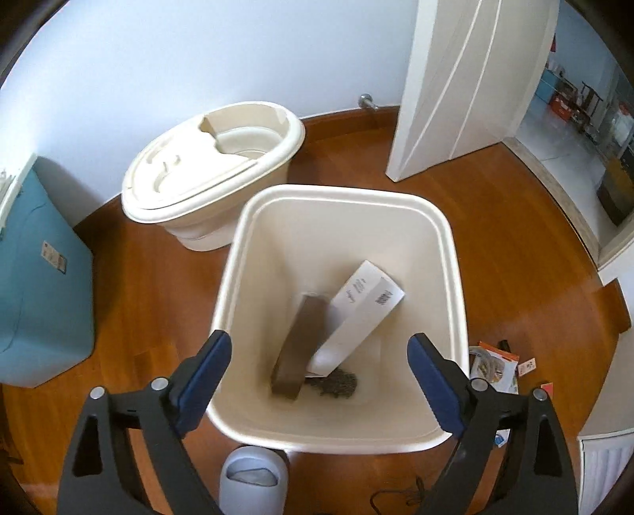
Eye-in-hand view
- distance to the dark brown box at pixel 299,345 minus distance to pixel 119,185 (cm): -18.3
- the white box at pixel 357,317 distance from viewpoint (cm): 32.6
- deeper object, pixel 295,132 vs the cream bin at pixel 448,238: pixel 295,132
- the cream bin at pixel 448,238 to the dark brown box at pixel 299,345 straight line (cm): 22.5
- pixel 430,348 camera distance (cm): 8.9
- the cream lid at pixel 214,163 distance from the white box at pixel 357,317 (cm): 32.8
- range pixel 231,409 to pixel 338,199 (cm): 21.9
